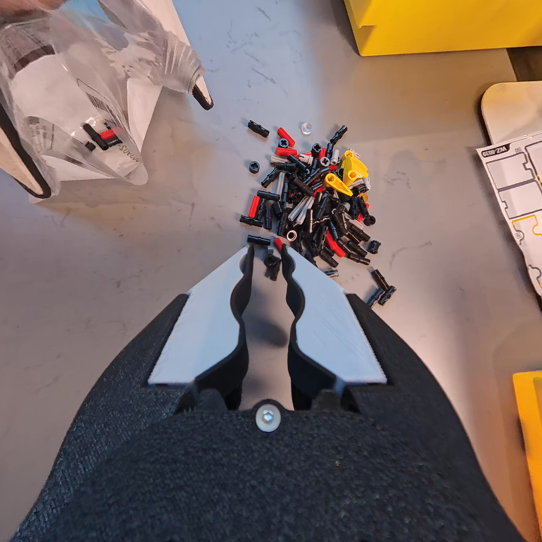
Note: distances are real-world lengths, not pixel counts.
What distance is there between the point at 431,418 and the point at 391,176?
178 millimetres

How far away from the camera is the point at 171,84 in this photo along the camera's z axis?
5.20 inches

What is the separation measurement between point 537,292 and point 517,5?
221 millimetres

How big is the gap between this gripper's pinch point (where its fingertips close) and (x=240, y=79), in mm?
136

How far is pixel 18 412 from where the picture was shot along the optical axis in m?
0.127

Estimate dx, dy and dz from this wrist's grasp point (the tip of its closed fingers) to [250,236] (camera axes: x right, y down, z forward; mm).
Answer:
(-14, -9, 2)

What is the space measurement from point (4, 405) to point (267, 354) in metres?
0.150

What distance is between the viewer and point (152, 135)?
159 millimetres

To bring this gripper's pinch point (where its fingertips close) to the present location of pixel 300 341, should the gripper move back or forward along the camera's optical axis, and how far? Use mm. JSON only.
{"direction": "back", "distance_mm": 78}

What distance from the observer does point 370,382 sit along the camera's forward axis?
0.063m

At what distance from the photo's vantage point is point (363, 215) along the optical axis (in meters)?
0.166

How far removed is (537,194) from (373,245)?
154mm

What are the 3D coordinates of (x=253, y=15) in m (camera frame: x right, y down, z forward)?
(-0.014, -0.206, 0.183)

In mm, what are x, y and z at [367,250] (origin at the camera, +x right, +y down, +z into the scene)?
(72, -15, 169)

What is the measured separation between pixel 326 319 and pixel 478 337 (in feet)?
0.551

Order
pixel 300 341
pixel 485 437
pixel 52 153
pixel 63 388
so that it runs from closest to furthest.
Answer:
pixel 300 341 → pixel 52 153 → pixel 63 388 → pixel 485 437

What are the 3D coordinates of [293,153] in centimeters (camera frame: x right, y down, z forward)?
(1.7, -8.7, 16.8)

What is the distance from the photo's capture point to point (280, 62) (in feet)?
0.595

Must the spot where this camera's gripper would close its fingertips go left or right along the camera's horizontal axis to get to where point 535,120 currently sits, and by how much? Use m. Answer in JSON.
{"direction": "right", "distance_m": 0.239}

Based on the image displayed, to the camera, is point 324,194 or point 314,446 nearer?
point 314,446

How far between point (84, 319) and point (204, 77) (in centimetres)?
18.9

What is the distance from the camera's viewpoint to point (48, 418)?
129 mm

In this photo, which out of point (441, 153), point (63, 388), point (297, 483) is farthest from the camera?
point (441, 153)

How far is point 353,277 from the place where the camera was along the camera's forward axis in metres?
0.166

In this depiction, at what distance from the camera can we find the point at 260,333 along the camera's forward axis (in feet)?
0.498

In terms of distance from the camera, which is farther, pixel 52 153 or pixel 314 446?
pixel 52 153

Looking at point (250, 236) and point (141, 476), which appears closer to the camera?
point (141, 476)
